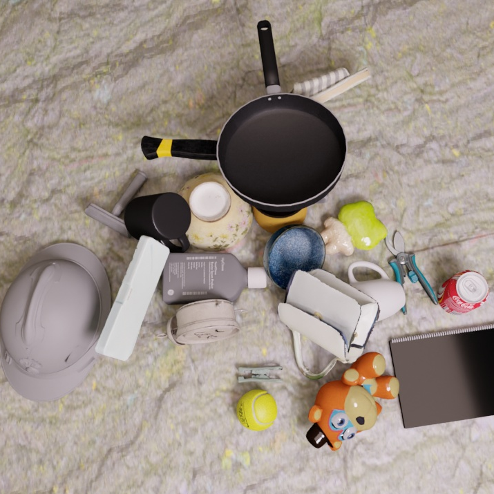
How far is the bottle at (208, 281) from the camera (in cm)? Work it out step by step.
Opposite edges: (160, 279), (267, 278)
True size ≈ 18.2 cm
Size in pixels = √((267 - 160)² + (279 - 278)²) = 107 px
Focal length ≈ 630 px
Distance = focal length · true size / size in pixels = 630 · 18.2 / 107 = 107.2 cm
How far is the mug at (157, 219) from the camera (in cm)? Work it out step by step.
Opposite edges: (123, 219), (191, 219)
True size ≈ 11.5 cm
Size in pixels = 191 - 123 = 68 px
Distance = focal length · true size / size in pixels = 630 · 11.5 / 68 = 106.5 cm
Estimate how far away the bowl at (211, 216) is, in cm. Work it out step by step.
Opposite edges: (216, 173), (216, 250)
True size ≈ 13.3 cm
Size in pixels = 250 - 173 = 77 px
Distance = focal length · true size / size in pixels = 630 · 13.3 / 77 = 108.8 cm
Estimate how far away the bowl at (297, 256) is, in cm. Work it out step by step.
Opposite edges: (264, 269), (321, 236)
True size ≈ 11.2 cm
Size in pixels = √((321 - 264)² + (269 - 236)²) = 66 px
Distance = focal length · true size / size in pixels = 630 · 11.2 / 66 = 106.9 cm
